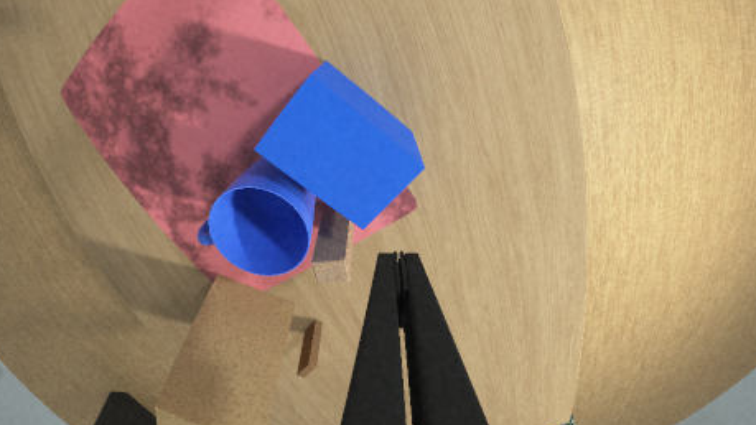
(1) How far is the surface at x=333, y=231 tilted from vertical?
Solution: 0 degrees
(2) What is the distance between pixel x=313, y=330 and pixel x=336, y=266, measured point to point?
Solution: 17 centimetres
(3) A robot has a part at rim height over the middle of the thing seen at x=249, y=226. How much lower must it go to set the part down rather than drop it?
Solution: 8 centimetres
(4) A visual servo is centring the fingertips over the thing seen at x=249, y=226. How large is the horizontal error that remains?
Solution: 12 centimetres
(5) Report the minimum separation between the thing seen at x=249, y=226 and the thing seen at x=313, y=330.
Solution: 14 centimetres
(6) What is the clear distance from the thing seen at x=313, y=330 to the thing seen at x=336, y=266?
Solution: 13 centimetres
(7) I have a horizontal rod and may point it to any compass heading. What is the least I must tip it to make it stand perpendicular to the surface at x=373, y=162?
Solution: 90 degrees
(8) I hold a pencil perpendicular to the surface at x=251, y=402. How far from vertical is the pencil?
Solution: 90 degrees
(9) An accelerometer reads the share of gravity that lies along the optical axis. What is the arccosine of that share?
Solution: 30 degrees
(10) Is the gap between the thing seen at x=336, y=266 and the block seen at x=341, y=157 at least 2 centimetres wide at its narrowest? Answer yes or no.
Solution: Yes
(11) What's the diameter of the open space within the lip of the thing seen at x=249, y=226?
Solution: 8 centimetres
